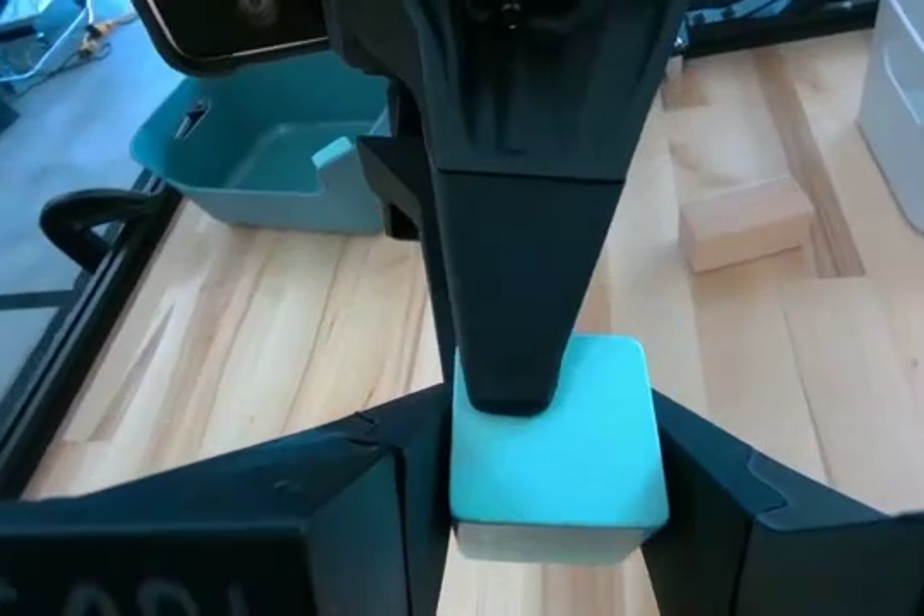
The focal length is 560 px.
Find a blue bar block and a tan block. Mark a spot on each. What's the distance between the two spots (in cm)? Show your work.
Blue bar block: pixel (556, 479), depth ~ 8.1 cm
Tan block: pixel (746, 223), depth ~ 28.8 cm
Difference in the image plane ~ 14.5 cm
Depth difference = 28.8 - 8.1 = 20.7 cm
Straight-line distance = sqrt(difference in the image plane**2 + depth difference**2) = sqrt(14.5**2 + 20.7**2) = 25.3 cm
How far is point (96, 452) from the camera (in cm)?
34.3
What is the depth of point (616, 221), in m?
0.346
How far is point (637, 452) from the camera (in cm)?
8.2
